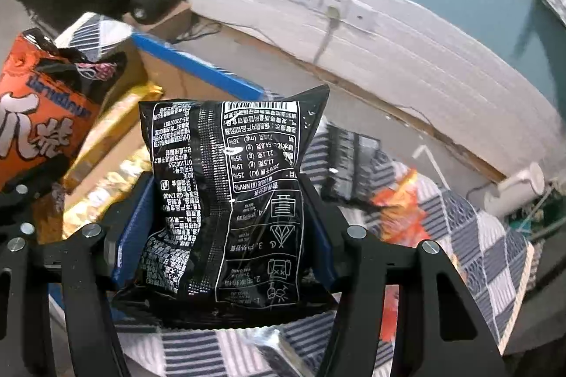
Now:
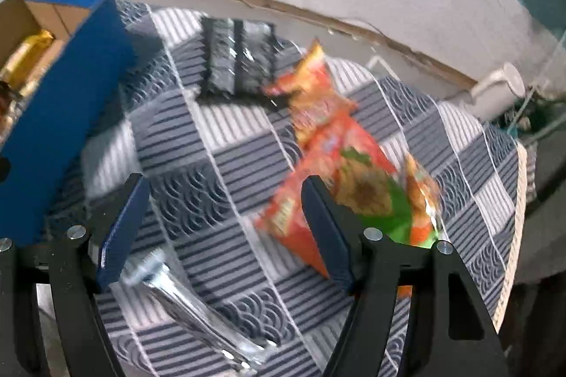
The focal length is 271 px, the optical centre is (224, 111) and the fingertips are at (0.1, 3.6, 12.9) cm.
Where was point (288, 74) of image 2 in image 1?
[390, 190]
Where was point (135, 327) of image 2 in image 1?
[233, 375]
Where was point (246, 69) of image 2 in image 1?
[359, 180]
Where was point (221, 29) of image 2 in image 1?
[344, 142]
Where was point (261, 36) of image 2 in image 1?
[371, 152]
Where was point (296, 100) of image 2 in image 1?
[392, 212]
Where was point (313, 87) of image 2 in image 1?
[407, 205]
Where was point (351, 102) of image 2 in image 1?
[422, 212]
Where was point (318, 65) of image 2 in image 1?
[413, 187]
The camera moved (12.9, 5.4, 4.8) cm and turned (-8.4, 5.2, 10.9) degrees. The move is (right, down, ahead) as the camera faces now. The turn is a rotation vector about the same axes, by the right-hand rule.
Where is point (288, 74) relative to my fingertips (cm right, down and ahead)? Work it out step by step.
In image 1: (390, 190)
Lens distortion: too large to triangulate
Depth ≈ 26.2 cm
Right of the camera ≈ 6.4 cm
Down from the camera ≈ -3.7 cm
From the fingertips = (right, down, depth) - fingertips = (6.4, -3.7, 26.2) - (0.1, 3.6, 12.9) = (6.3, -7.3, 13.3) cm
Would closing now pinch that exact spot? no
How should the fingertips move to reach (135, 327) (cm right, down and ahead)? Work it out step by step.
In image 1: (233, 375)
Lens distortion: too large to triangulate
Depth ≈ 18.6 cm
Right of the camera ≈ -8.5 cm
Down from the camera ≈ 20.6 cm
From the fingertips = (right, down, depth) - fingertips = (-8.5, 20.6, 18.6) - (0.1, 3.6, 12.9) = (-8.6, 17.0, 5.7) cm
Would closing now pinch that exact spot? no
